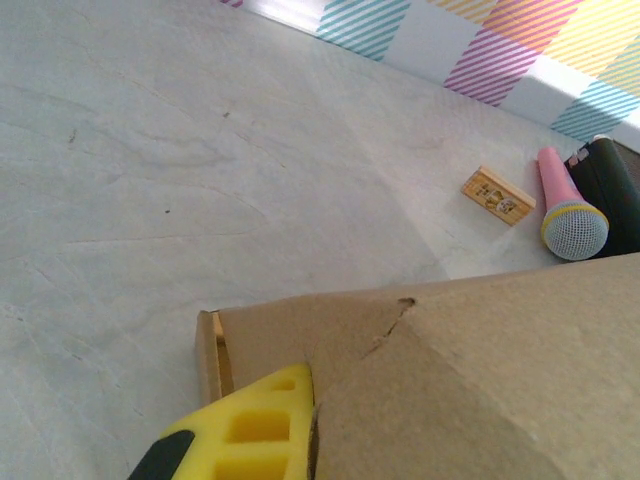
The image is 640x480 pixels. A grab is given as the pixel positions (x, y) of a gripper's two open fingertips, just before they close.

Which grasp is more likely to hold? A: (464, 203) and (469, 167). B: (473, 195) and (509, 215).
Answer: A

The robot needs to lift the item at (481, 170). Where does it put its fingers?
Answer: [[453, 179], [528, 222]]

